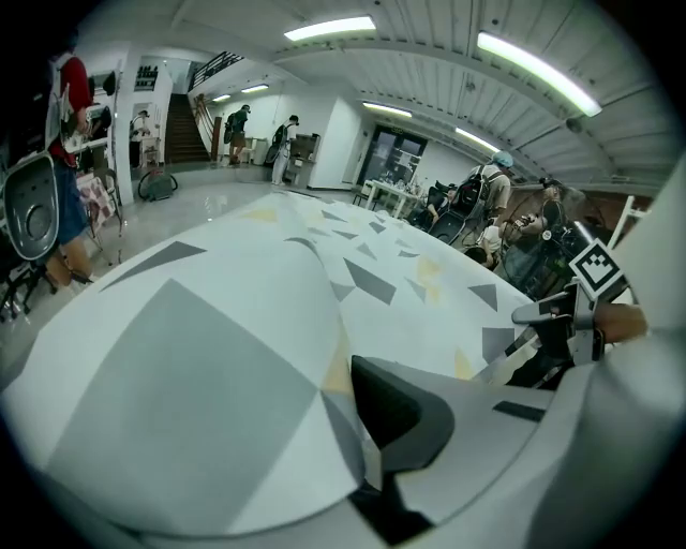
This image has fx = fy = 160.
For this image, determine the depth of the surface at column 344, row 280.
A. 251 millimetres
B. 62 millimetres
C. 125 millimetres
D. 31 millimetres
A. 251 millimetres
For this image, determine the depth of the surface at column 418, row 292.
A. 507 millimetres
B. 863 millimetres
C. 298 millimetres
C. 298 millimetres
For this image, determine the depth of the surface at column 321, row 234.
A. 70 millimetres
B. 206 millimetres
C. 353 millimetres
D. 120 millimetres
C. 353 millimetres
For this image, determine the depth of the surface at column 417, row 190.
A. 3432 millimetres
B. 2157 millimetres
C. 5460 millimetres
A. 3432 millimetres
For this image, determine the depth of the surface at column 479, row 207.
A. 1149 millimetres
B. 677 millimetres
A. 1149 millimetres
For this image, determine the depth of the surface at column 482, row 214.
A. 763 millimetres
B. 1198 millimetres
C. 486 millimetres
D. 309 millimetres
B. 1198 millimetres
